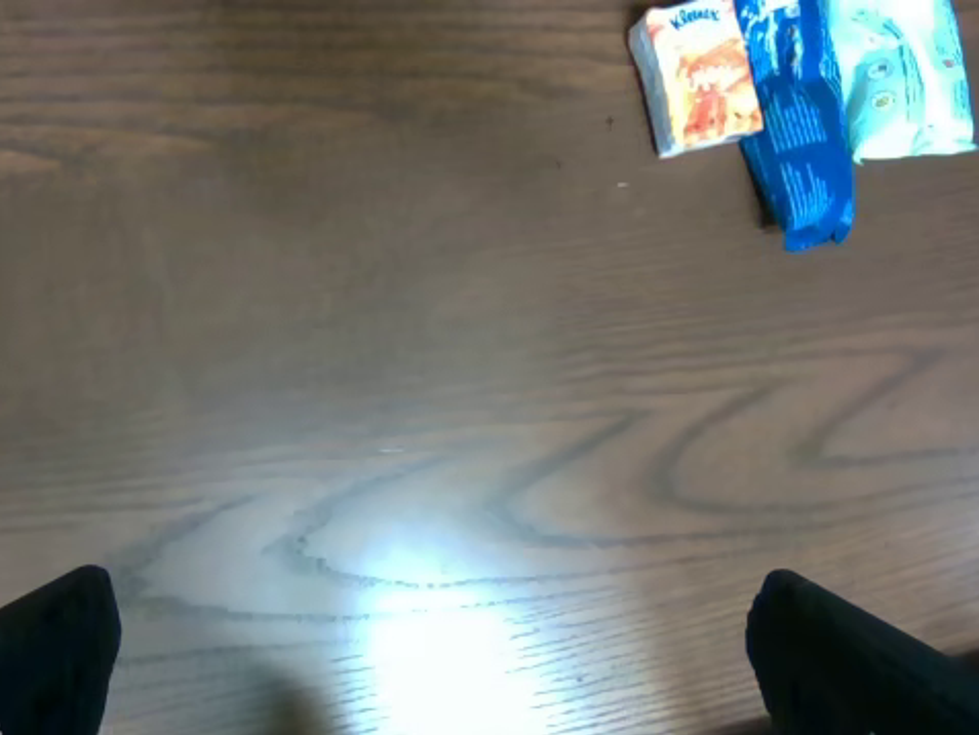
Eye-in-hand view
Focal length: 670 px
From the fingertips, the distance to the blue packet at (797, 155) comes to 37.1 cm.
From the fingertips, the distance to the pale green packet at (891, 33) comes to 44.3 cm.
